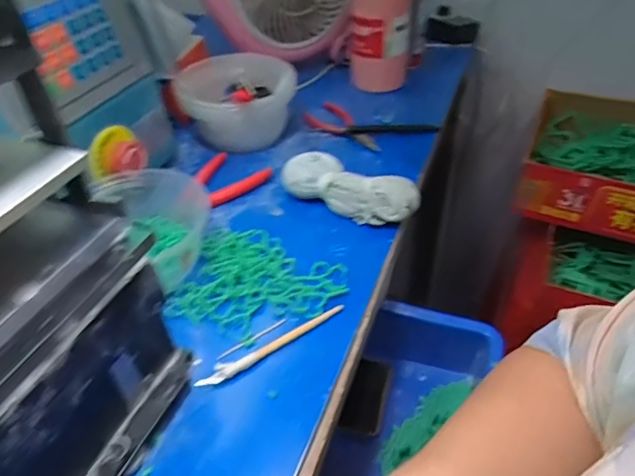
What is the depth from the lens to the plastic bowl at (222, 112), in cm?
56.3
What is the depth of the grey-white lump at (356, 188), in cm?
47.5
